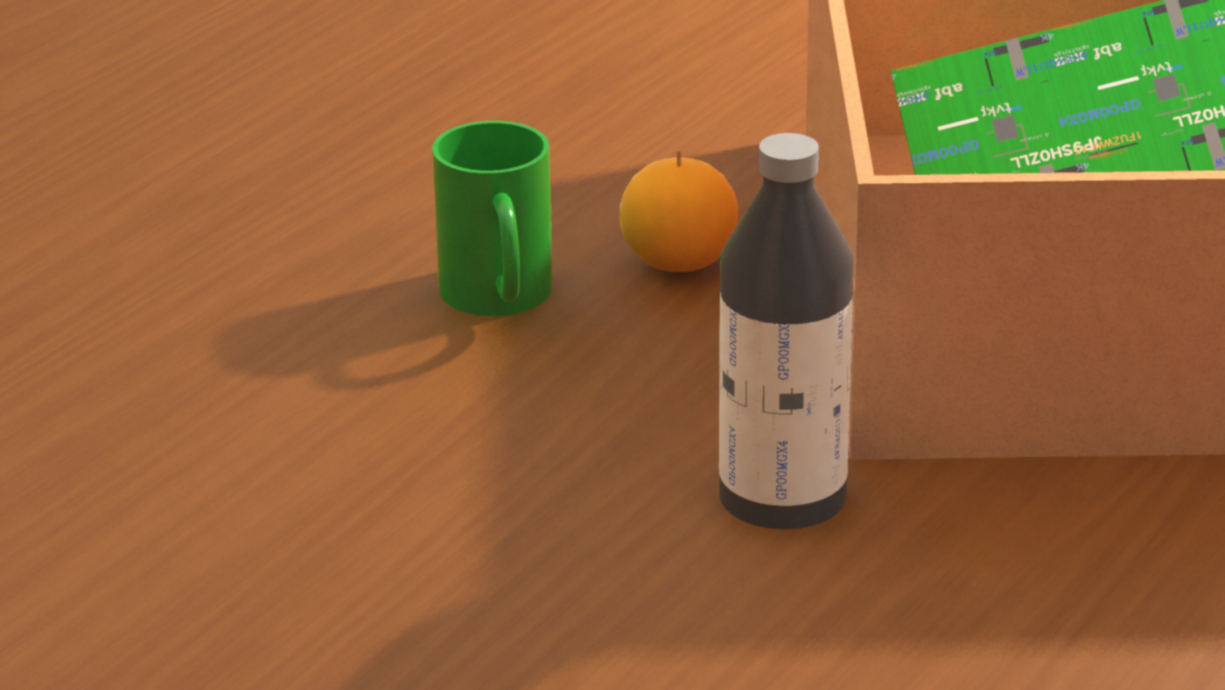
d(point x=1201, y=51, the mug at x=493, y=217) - 0.4 m
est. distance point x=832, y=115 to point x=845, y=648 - 0.4 m
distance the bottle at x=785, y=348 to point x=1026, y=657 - 0.2 m
